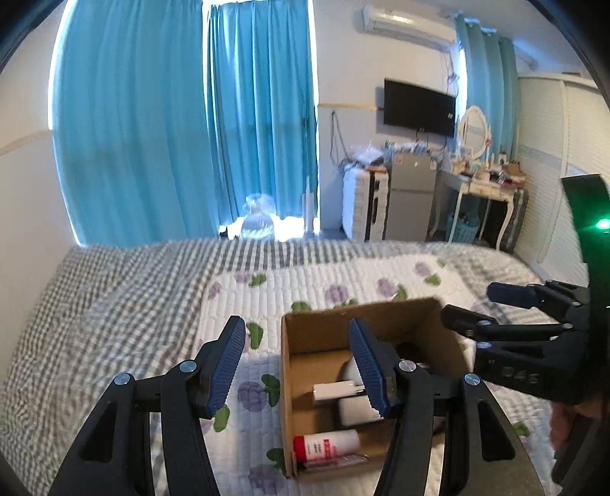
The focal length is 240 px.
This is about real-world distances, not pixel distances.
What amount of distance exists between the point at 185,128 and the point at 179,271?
134.9 centimetres

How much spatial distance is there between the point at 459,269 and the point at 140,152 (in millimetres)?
1350

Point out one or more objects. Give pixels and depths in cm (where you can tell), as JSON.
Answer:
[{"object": "small fridge", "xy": [411, 198], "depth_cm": 158.7}, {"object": "red-capped white tube", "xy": [327, 446], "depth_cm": 19.9}, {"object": "water jug", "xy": [257, 223]}, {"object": "dressing table", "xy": [483, 191], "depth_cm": 138.2}]

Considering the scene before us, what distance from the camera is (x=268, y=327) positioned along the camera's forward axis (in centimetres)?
35.8

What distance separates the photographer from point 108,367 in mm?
216

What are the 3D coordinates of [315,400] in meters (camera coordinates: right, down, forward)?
(0.023, 0.164, 0.242)

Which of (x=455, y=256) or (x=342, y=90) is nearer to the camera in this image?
(x=455, y=256)

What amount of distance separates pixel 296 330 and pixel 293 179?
191.9cm

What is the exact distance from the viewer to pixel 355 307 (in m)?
0.262

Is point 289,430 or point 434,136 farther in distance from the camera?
point 434,136

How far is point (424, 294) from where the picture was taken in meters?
0.401

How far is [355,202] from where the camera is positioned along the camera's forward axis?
1.609 m

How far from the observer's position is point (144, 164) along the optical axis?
928mm

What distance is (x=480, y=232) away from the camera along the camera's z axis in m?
1.839

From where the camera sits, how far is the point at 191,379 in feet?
0.207

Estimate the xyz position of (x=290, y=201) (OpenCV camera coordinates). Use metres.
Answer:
(-0.057, -0.545, 2.116)

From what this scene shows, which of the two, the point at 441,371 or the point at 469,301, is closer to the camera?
the point at 441,371

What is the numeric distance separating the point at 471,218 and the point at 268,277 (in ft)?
6.941
